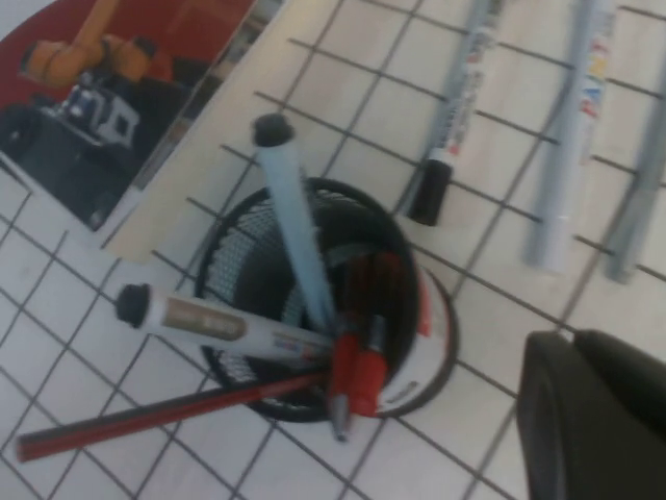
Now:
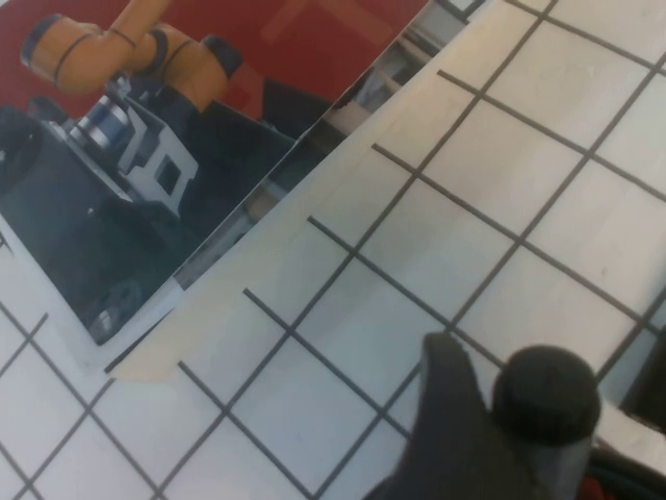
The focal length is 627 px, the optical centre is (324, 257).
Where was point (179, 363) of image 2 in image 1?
[152, 250]
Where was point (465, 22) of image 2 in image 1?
[280, 2]
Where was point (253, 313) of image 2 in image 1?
[191, 209]
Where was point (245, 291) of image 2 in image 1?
[188, 198]
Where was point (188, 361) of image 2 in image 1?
[159, 249]
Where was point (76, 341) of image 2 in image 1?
[79, 234]
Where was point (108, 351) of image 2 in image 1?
[101, 235]
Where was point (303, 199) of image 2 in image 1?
[210, 129]
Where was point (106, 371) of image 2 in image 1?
[101, 248]
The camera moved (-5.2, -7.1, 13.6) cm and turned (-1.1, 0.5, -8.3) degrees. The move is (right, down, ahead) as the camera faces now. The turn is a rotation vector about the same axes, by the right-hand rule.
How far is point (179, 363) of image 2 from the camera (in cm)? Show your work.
Same point in image 1: (152, 250)
Lens distortion: small
With the camera's turn undone = (152, 250) rotated by (1.1, -0.5, 8.3) degrees = (150, 213)
Parallax in y = 213 − 363 = -150 px
Pixels from centre = 213 − 257 = -44 px
Depth = (focal length × move down − pixels from centre × move ahead) ÷ parallax = (627 × (-7.1) − (-44) × 13.6) ÷ (-150) = (-4451.7 − (-598.4)) ÷ (-150) = -3853.3 ÷ (-150) = 25.7 cm
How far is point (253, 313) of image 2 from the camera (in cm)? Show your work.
Same point in image 1: (191, 209)
Lens distortion: small
With the camera's turn undone = (191, 209) rotated by (1.1, -0.5, 8.3) degrees = (194, 178)
Parallax in y = 178 − 313 = -135 px
Pixels from centre = 178 − 257 = -79 px
Depth = (focal length × move down − pixels from centre × move ahead) ÷ parallax = (627 × (-7.1) − (-79) × 13.6) ÷ (-135) = (-4451.7 − (-1074.4)) ÷ (-135) = -3377.3 ÷ (-135) = 25.0 cm
